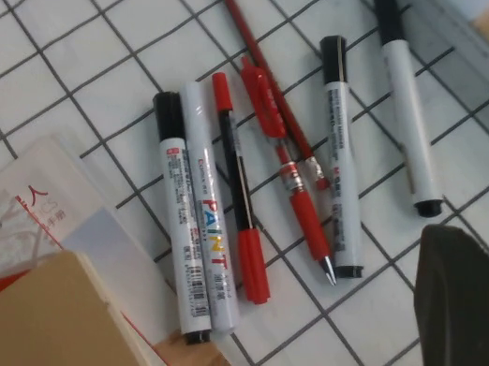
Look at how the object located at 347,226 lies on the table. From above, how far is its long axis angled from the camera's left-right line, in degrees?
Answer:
89
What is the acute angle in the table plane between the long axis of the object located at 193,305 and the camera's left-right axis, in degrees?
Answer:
80
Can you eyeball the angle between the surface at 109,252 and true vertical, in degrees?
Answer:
86
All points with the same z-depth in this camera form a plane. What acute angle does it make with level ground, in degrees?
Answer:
16
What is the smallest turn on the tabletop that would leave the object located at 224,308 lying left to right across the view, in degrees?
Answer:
80
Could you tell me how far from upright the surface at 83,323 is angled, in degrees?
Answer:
89
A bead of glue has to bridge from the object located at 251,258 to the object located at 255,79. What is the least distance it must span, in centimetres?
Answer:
0.9
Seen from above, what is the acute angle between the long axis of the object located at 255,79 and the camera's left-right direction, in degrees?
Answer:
71
